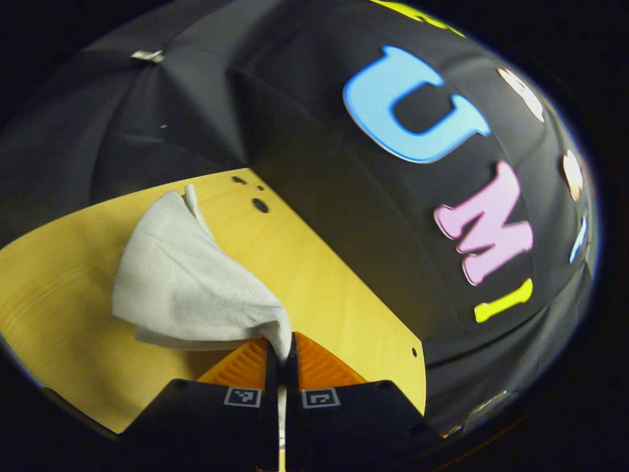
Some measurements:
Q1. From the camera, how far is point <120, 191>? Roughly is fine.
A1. 43 cm

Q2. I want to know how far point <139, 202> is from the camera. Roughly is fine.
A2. 24 cm

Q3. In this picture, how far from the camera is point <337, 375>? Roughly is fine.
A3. 8 cm

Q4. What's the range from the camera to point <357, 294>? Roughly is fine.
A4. 65 cm

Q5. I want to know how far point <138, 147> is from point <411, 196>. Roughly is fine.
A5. 79 cm

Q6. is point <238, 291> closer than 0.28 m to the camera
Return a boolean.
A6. True

